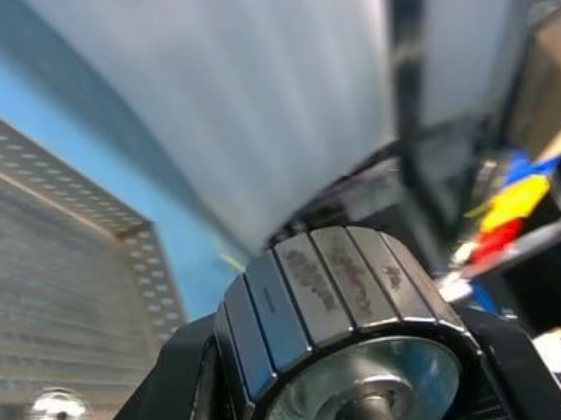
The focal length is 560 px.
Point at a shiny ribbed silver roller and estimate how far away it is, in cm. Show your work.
Location: (344, 350)
Edge pixels: (226, 377), (463, 325)
Apparent size = sqrt((463 - 226)**2 + (377 - 325)**2) = 243 px
Actual size ~ 3.4 cm
Distance from the camera = focal length * actual size / apparent size = 560 * 3.4 / 243 = 7.8 cm
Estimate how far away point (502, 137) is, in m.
0.757
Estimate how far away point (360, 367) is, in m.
0.076
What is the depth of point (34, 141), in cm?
37.1
